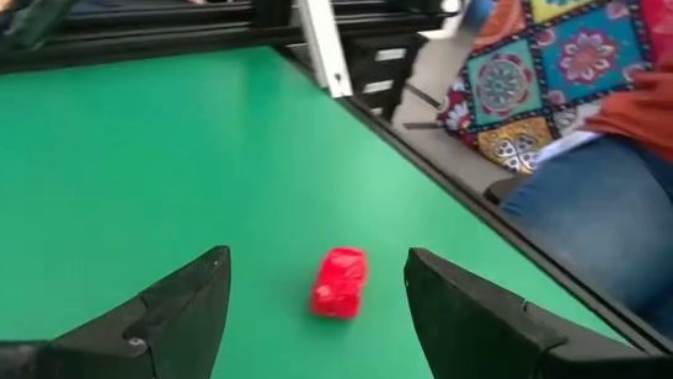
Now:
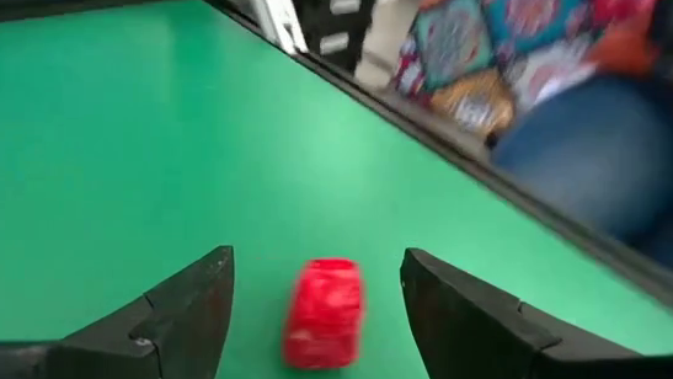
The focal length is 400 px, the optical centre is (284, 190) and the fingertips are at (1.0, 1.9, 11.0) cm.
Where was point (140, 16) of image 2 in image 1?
[216, 61]
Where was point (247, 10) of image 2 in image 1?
[306, 59]
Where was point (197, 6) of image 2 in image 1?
[266, 54]
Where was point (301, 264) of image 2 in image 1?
[324, 249]
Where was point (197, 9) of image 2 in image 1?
[265, 56]
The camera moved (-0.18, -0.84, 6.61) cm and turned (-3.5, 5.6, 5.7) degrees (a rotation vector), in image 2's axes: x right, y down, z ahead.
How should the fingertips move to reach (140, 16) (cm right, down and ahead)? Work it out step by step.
In image 1: (216, 61)
Lens distortion: small
Without the rotation = (216, 61) rotated by (3.5, -5.6, -5.7) degrees = (159, 40)
Disparity in y = 40 - 16 = 24 px
Pixels from centre = 40 - 190 = -150 px
Depth = (focal length * move down - pixels from centre * move ahead) / disparity = (400 * (-0.84) - (-150) * 6.61) / 24 = (-336 - (-991.5)) / 24 = 655.5 / 24 = 27.3 cm
Right of the camera = (x - centre x) * depth / focal length = (140 - 284) * 27.3 / 400 = -9.8 cm
Down from the camera = (y - centre y) * depth / focal length = (16 - 190) * 27.3 / 400 = -11.9 cm
Offset = (right, down, depth) - fingertips = (-9.8, -11.9, 27.3) - (1.0, 1.9, 11.0) = (-10.8, -13.8, 16.3) cm
Would the fingertips close on that exact spot? no
